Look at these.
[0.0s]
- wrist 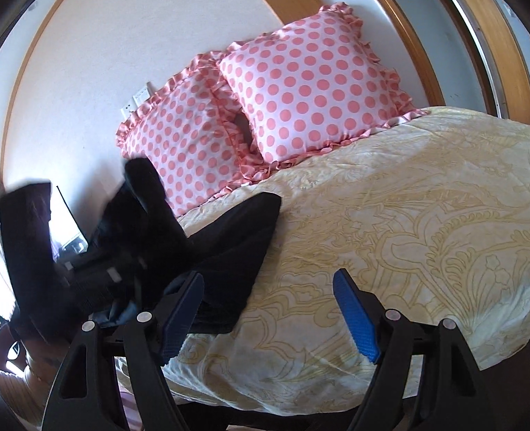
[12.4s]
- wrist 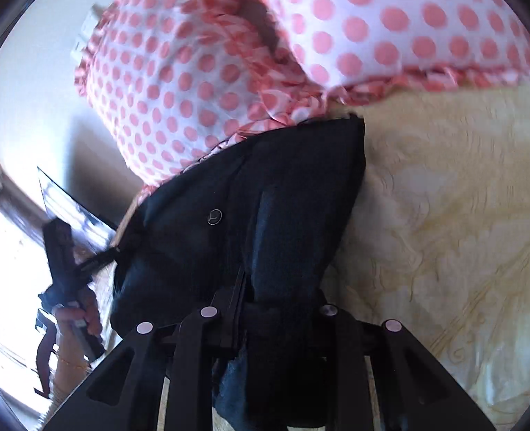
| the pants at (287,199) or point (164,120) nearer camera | the pants at (287,199) |
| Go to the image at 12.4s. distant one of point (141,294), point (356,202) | point (141,294) |
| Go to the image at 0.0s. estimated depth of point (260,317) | 0.143 metres |
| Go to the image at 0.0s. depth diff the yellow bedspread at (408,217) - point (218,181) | -0.429 metres |
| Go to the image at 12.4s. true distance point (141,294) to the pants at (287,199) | 0.175 metres |
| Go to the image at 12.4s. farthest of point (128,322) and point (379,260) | point (128,322) |
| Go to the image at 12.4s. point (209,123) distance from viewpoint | 0.300 metres |
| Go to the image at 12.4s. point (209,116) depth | 0.291 metres |
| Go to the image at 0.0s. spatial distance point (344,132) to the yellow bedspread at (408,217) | 0.344 metres |
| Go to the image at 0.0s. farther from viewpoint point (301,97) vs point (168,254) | point (301,97) |
